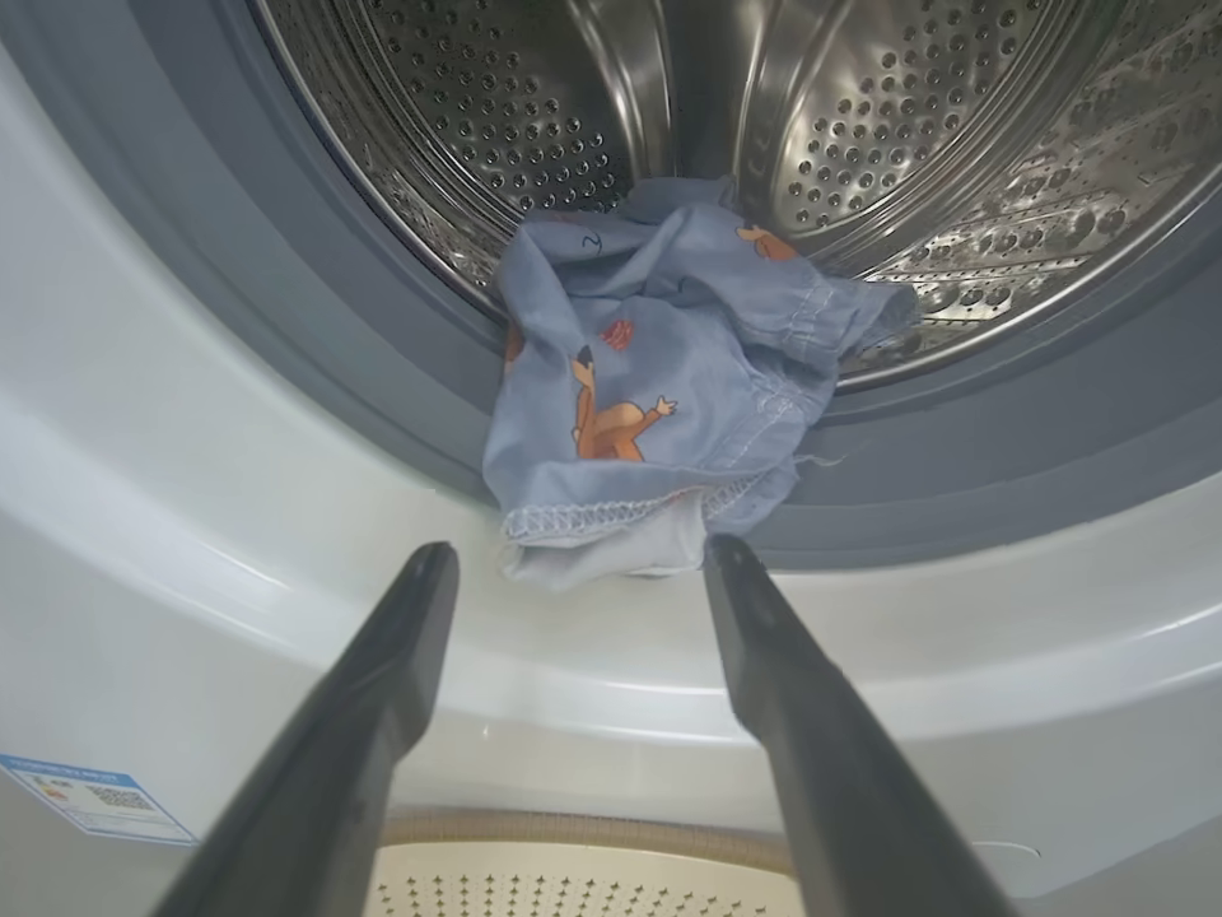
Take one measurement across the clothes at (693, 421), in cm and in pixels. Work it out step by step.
True span ~ 9.7 cm
Endpoints: (511, 312), (795, 482)
Span in pixels = sqrt((795 - 511)**2 + (482 - 312)**2) = 331 px
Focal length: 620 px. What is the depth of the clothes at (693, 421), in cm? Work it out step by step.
Distance from the camera = focal length * true span / span in pixels = 620 * 9.7 / 331 = 18.2 cm
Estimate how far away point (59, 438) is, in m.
0.149
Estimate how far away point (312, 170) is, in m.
0.151
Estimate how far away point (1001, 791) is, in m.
0.234
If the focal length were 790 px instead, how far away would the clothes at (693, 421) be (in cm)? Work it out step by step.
Distance from the camera = focal length * true span / span in pixels = 790 * 9.7 / 331 = 23.2 cm
